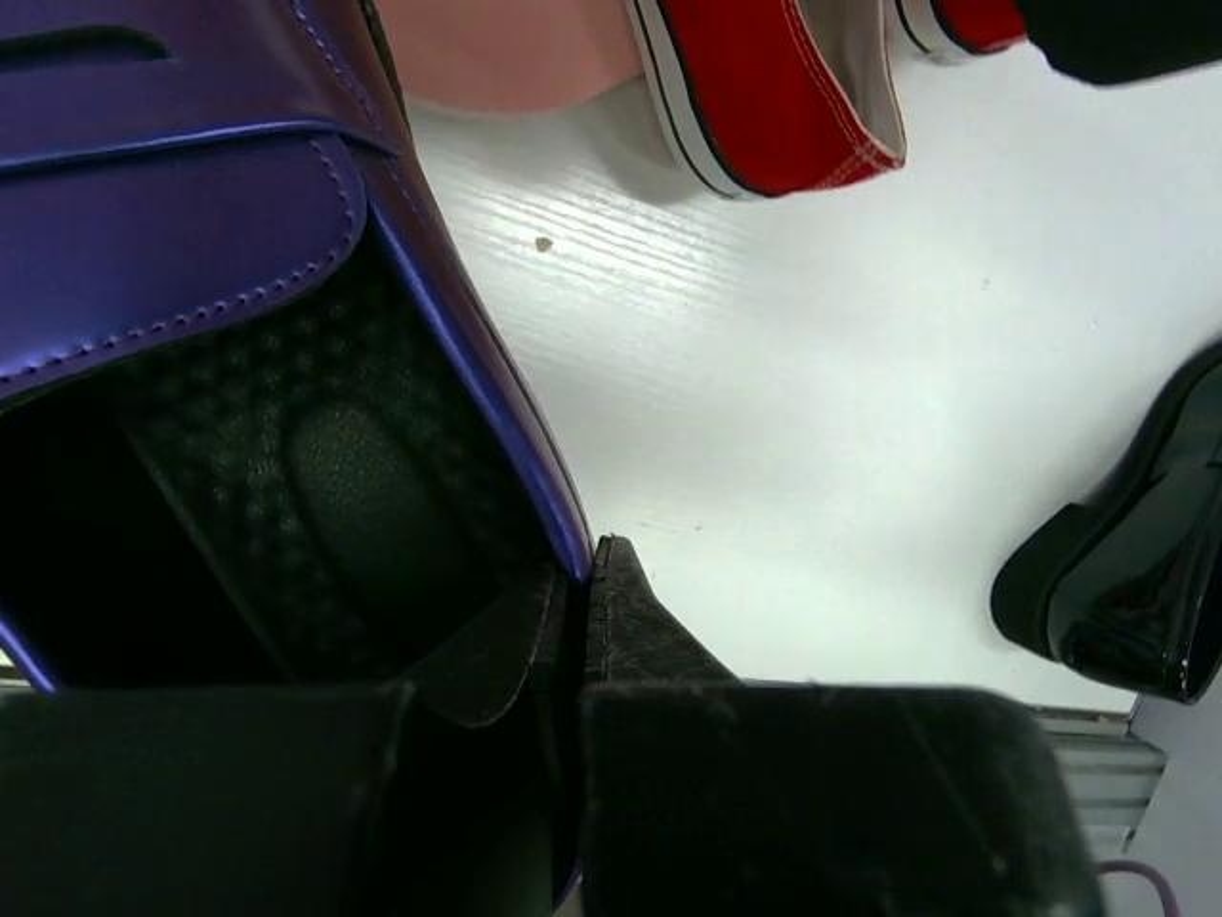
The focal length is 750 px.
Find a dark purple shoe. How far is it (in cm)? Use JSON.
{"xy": [281, 467], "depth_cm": 13.9}
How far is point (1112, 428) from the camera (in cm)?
46.1
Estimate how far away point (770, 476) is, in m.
0.375
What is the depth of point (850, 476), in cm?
39.4
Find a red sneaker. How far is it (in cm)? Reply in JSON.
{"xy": [774, 94], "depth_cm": 23.7}
